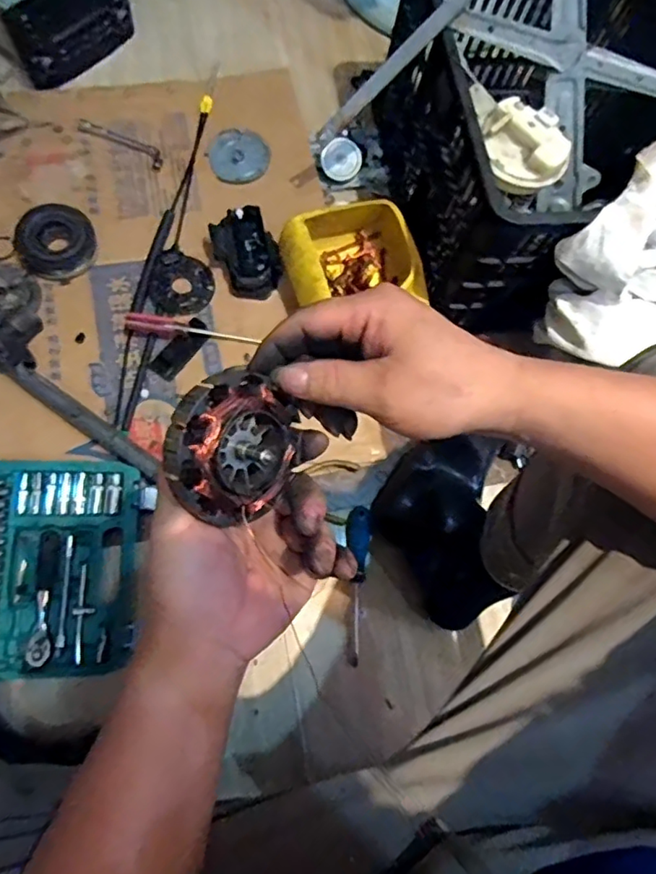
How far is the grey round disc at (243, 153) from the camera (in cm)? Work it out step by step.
Edge pixels: (207, 155), (270, 155)
Actual size across the view ≈ 10.2 cm
Size in pixels = 270 - 207 = 63 px
Focal length ≈ 580 px
Distance = focal length · actual size / size in pixels = 580 · 10.2 / 63 = 93.9 cm
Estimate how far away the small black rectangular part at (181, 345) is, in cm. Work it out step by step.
Edge pixels: (204, 323), (157, 375)
Actual size across the view ≈ 9.9 cm
Size in pixels = √((204 - 157)² + (375 - 323)²) = 70 px
Distance = focal length · actual size / size in pixels = 580 · 9.9 / 70 = 82.0 cm
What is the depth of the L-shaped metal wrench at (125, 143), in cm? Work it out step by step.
Edge pixels: (80, 120), (163, 163)
Actual size across the view ≈ 14.7 cm
Size in pixels = √((163 - 80)² + (163 - 120)²) = 93 px
Distance = focal length · actual size / size in pixels = 580 · 14.7 / 93 = 91.7 cm
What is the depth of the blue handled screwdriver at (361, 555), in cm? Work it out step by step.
Edge pixels: (357, 506), (357, 665)
Actual size across the view ≈ 20.9 cm
Size in pixels = 665 - 506 = 159 px
Distance = focal length · actual size / size in pixels = 580 · 20.9 / 159 = 76.2 cm
